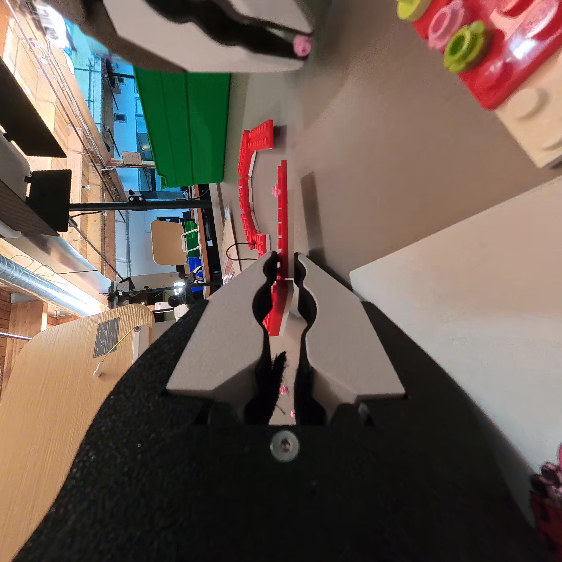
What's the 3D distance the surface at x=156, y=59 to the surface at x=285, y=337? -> 19.5 cm
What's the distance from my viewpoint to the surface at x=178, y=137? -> 32.9 cm
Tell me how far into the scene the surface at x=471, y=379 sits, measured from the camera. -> 6.4 cm
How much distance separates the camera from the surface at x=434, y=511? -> 4.2 cm
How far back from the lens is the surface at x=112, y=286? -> 152.7 cm
